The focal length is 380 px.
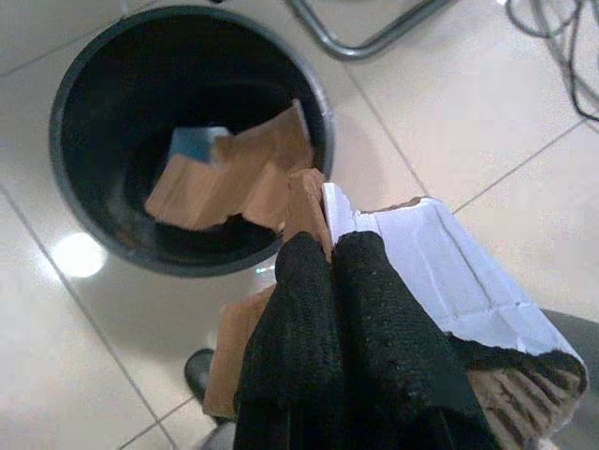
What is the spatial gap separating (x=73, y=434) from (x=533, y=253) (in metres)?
0.830

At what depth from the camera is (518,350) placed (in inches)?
3.35

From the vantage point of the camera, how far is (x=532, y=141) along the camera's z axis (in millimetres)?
724

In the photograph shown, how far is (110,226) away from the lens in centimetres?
36.3

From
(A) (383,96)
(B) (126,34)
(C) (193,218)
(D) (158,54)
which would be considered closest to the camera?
(B) (126,34)

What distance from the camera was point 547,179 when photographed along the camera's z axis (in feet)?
2.383

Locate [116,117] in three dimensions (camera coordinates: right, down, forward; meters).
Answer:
(-0.211, -0.121, 0.423)

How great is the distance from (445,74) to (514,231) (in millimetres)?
319

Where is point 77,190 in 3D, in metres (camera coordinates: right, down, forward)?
(-0.203, -0.031, 0.336)

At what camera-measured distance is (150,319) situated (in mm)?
574

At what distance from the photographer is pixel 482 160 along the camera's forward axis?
2.303 ft

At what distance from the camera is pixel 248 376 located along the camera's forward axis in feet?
0.200

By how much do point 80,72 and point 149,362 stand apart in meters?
0.418

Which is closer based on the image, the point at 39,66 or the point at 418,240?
the point at 418,240

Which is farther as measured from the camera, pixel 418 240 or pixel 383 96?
pixel 383 96

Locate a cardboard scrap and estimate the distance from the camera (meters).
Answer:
[440,273], 0.115 meters

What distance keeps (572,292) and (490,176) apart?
27.6 cm

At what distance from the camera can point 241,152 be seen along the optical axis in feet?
1.666
